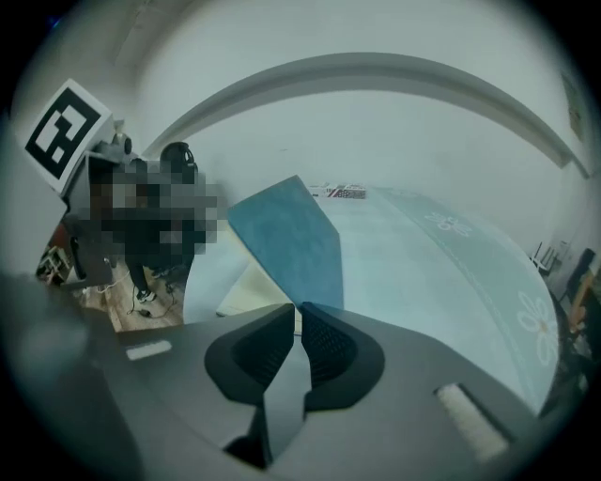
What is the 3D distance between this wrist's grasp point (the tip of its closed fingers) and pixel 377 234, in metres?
0.266

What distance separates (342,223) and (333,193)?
10.49 inches

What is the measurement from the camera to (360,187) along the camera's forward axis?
57.7cm

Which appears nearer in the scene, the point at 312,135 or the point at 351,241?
the point at 351,241

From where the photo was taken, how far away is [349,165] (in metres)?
0.776

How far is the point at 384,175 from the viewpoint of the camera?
727 mm

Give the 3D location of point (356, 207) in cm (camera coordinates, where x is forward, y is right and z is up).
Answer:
(45.5, 18.8, 10.0)

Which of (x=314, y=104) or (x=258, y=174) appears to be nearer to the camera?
(x=314, y=104)

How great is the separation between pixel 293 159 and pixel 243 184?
48.5 centimetres

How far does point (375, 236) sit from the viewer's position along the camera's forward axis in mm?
289

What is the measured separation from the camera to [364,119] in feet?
2.056

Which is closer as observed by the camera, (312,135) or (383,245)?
(383,245)

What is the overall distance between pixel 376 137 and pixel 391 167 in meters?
0.193

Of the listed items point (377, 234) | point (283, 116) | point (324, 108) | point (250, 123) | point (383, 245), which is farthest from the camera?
point (250, 123)

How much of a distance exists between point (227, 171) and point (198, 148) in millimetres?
483

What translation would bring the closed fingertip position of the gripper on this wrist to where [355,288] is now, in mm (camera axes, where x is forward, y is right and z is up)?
(71, 81, -17)

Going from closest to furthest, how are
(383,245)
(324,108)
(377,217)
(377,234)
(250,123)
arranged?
(383,245) → (377,234) → (377,217) → (324,108) → (250,123)

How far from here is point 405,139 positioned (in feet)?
1.950

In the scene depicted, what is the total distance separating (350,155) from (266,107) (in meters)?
0.667

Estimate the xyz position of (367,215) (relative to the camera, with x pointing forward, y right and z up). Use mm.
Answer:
(388, 195, 62)

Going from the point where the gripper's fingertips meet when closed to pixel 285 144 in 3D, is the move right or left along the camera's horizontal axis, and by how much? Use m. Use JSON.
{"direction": "left", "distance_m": 0.090}

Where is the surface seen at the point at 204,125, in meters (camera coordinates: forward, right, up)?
(0.958, -0.891, 1.032)

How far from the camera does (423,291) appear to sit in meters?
0.153

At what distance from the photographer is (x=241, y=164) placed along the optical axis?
1.019m

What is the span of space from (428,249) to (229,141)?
1.373m

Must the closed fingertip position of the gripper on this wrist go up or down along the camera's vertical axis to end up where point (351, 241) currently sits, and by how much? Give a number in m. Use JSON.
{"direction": "up", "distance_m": 0.043}

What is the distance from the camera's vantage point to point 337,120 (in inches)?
26.79
